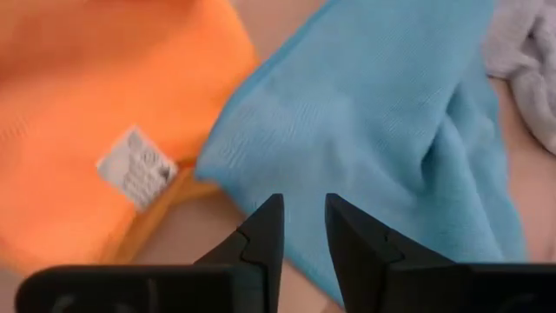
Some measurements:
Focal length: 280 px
Which way, right or left, must a person slide the blue towel at pixel (360, 120) in this image to put it in line with the gripper?
Left.
Judging by the picture, is the gripper right of the light grey towel at pixel (519, 43) or left of it?
Left.
In comparison to the light grey towel at pixel (519, 43), how is the blue towel at pixel (360, 120) placed relative to the camera: closer or farther?
Closer.
